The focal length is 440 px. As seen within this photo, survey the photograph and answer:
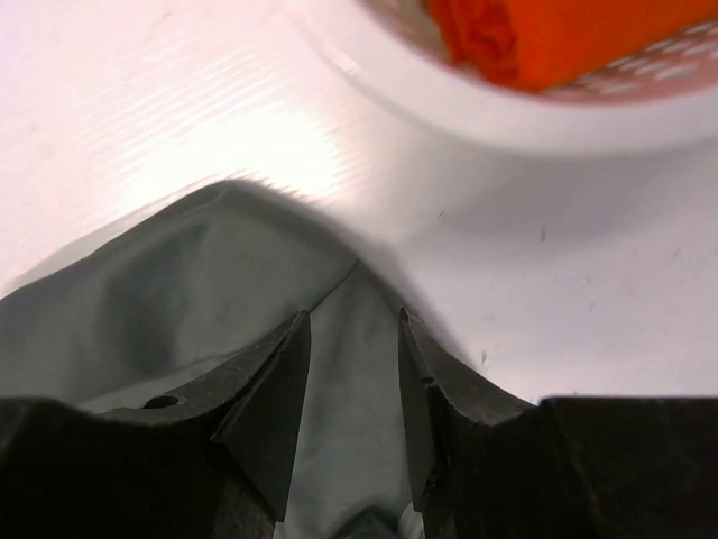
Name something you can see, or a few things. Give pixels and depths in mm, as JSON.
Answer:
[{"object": "white plastic lattice basket", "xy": [482, 118], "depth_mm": 86}]

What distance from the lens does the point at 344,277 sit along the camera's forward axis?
18.7 centimetres

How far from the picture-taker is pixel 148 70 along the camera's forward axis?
17.4cm

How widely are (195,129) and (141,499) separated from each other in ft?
0.527

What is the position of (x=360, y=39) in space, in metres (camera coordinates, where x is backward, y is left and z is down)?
(-0.085, 0.001, -0.044)

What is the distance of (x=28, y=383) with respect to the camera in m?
0.187

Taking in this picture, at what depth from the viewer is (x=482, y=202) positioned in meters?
0.175

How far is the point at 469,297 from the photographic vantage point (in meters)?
0.188

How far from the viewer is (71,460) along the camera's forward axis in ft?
0.124

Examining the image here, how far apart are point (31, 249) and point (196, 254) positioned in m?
0.093

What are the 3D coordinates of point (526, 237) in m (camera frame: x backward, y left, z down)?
(-0.177, -0.064, -0.012)

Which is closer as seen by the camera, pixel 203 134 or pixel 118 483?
pixel 118 483

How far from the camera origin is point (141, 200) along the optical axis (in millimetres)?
192

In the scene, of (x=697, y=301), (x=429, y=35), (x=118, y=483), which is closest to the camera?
(x=118, y=483)

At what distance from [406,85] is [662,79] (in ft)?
0.184

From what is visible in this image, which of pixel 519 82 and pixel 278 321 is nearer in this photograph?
pixel 519 82

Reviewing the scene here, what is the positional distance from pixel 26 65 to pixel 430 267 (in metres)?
0.186

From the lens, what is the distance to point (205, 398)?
0.077 m
